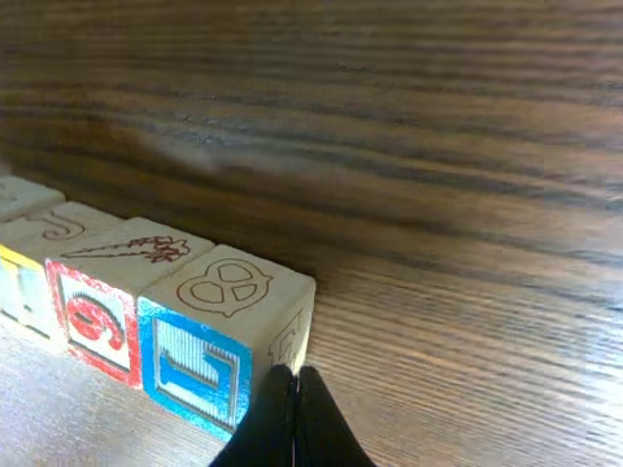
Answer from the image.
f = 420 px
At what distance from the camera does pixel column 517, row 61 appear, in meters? About 0.075 meters.
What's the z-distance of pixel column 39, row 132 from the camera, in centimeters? About 13.2 centimeters.
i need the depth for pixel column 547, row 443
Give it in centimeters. About 9.9 centimeters.
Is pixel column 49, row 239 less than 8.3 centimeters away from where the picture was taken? No.
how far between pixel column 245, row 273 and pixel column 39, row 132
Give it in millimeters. About 88 millimeters.
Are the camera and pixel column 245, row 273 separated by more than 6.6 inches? No.
